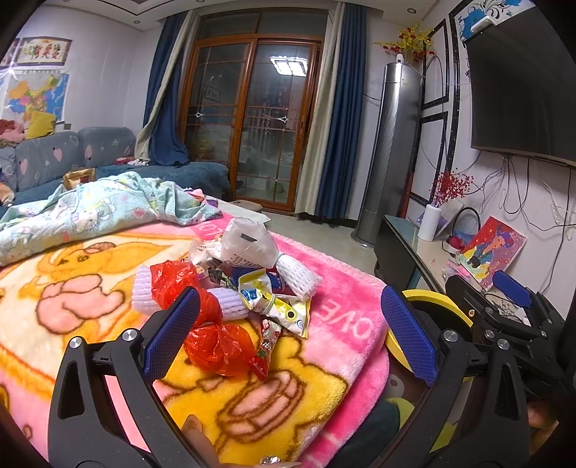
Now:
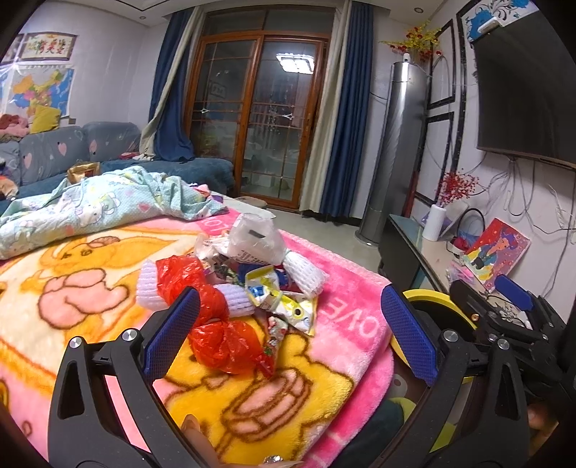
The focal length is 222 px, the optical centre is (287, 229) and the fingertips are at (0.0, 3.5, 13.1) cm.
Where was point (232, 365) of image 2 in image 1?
[226, 368]
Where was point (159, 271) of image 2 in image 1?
[153, 276]
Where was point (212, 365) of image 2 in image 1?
[207, 368]
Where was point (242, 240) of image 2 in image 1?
[234, 244]
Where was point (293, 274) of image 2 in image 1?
[286, 277]
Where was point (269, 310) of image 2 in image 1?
[263, 313]
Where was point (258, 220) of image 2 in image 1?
[250, 224]
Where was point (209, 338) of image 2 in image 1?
[203, 341]
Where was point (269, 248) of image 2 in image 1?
[261, 252]
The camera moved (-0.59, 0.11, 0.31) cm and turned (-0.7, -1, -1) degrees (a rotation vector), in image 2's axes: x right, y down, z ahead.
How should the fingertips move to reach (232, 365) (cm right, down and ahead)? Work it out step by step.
Same point in image 1: (226, 368)
Lens distortion: too large to triangulate
Depth by eye ≈ 17.6 cm
Right of the camera ≈ -5.2 cm
Down from the camera ≈ 12.9 cm
From the fingertips = (right, down, depth) − fingertips = (-5.2, 12.9, 17.6) − (0.0, 3.5, 13.1) = (-5.2, 9.4, 4.5) cm
If I closed now, would that point be between the fingertips? no
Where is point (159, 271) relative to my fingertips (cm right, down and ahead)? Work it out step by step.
Same point in image 1: (153, 276)
Lens distortion: too large to triangulate
Depth by eye ≈ 21.1 cm
Right of the camera ≈ -14.1 cm
Down from the camera ≈ 4.6 cm
From the fingertips = (right, down, depth) − fingertips = (-14.1, 4.6, 21.1) − (0.0, 3.5, 13.1) = (-14.1, 1.1, 8.0) cm
If I closed now, would that point be between the fingertips? no
